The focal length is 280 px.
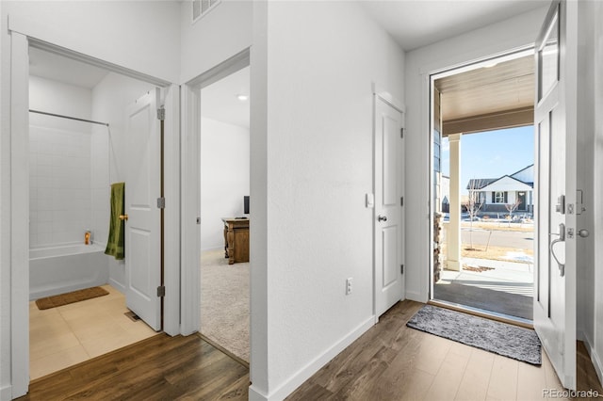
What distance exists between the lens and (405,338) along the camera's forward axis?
87.7 inches

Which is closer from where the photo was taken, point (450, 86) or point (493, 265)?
point (450, 86)

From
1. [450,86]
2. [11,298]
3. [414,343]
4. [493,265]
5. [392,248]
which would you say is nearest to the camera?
[11,298]

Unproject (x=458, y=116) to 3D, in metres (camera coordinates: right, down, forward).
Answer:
(2.83, -1.52, 5.05)

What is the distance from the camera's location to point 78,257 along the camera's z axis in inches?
132

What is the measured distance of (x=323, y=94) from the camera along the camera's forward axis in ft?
6.29

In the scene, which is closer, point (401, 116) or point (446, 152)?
point (401, 116)

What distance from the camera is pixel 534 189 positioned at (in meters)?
2.20

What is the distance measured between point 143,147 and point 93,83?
232cm

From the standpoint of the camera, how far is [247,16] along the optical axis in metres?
1.83

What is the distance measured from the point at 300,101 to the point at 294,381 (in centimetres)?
167

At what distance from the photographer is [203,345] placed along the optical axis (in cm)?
214

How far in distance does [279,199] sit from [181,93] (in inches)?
57.3

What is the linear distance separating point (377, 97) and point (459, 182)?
3.15 metres

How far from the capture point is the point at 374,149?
2.49 meters

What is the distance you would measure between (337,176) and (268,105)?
2.54 ft

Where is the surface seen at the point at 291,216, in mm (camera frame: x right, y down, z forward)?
(-58, 92, 1651)

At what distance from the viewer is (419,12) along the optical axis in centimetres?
242

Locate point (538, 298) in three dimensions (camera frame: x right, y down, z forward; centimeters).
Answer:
(184, 76, 218)

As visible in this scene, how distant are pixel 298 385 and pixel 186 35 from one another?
2702mm

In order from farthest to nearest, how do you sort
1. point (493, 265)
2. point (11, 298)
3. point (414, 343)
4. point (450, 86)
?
point (493, 265), point (450, 86), point (414, 343), point (11, 298)

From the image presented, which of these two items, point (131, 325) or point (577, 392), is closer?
point (577, 392)

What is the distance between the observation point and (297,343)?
66.2 inches
